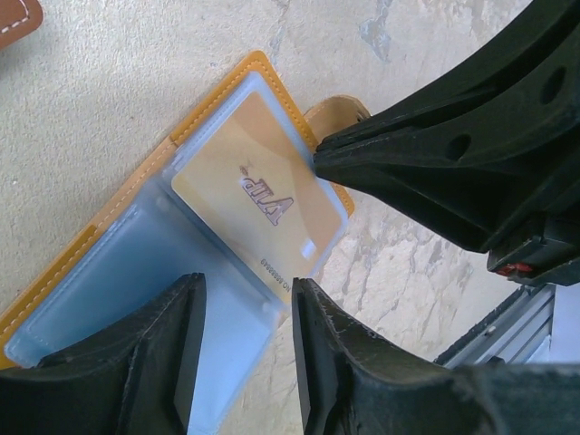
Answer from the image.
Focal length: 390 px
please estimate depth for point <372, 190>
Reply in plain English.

The distance between the camera and point <372, 190> comes out to 17.4 cm.

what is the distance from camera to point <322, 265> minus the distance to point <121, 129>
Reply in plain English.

From the camera, point <322, 265> is more distant than point <121, 129> by 8.4 cm.

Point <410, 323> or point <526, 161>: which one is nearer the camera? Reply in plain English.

Of point <410, 323> and point <526, 161>, the camera is closer to point <526, 161>.

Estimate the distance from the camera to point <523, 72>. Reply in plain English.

Point <523, 72> is at a depth of 10.9 cm.

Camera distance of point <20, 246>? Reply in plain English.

The distance between the lens and point <20, 246> is 11.8 cm.

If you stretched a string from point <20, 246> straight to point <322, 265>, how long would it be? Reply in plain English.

The actual distance between point <20, 246> and point <322, 265> is close to 14.6 cm.

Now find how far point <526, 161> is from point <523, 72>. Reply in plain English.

Point <523, 72> and point <526, 161> are 2.5 cm apart.

